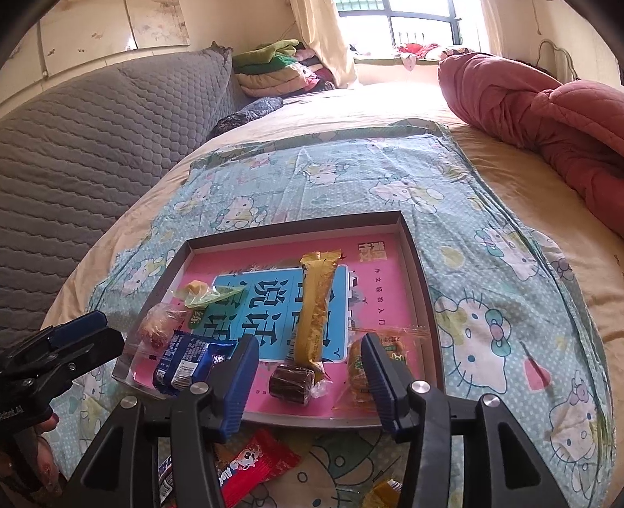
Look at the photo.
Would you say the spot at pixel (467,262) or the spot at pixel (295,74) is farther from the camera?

spot at pixel (295,74)

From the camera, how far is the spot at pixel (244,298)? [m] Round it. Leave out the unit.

0.26

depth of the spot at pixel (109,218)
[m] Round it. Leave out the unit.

0.57

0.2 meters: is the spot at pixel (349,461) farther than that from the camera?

No

